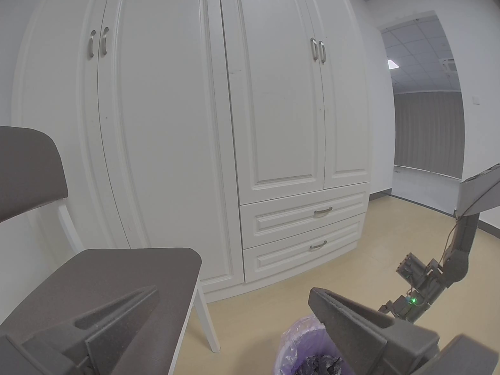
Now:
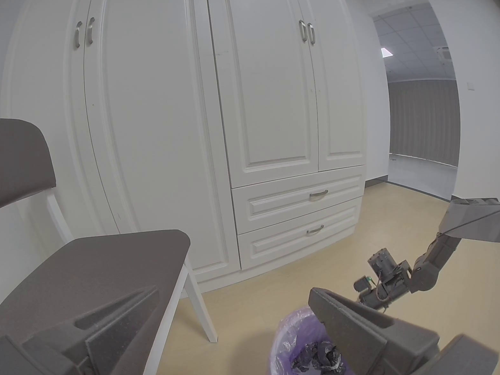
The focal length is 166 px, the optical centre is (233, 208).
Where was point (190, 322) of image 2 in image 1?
[193, 332]
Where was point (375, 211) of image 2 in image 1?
[377, 226]
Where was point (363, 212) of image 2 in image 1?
[366, 226]
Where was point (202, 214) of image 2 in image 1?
[210, 229]
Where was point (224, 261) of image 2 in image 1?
[229, 273]
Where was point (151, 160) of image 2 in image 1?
[163, 176]
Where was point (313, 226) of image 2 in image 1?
[316, 242]
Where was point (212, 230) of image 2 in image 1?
[219, 244]
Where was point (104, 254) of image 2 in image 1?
[118, 269]
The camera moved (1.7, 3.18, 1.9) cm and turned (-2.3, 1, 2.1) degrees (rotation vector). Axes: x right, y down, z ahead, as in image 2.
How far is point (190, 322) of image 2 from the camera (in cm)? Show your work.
Same point in image 1: (193, 332)
Lens distortion: too large to triangulate
Depth by eye ≈ 55.0 cm
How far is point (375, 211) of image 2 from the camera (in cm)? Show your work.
Same point in image 1: (377, 226)
Lens distortion: too large to triangulate
Depth by eye ≈ 113.9 cm
